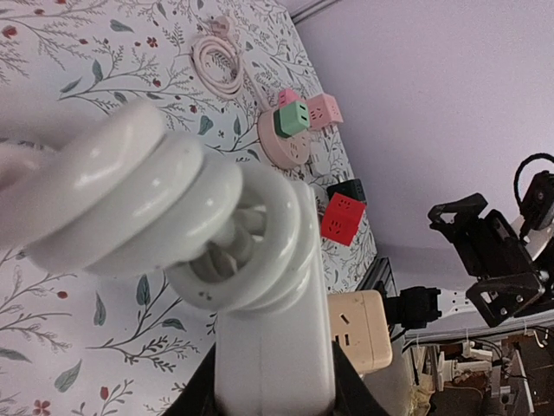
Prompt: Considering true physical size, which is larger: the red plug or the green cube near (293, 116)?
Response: red plug

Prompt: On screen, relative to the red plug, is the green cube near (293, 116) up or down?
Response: up

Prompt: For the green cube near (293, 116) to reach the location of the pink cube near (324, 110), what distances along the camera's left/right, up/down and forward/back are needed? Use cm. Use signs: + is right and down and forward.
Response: +6.9, -5.8, +14.5

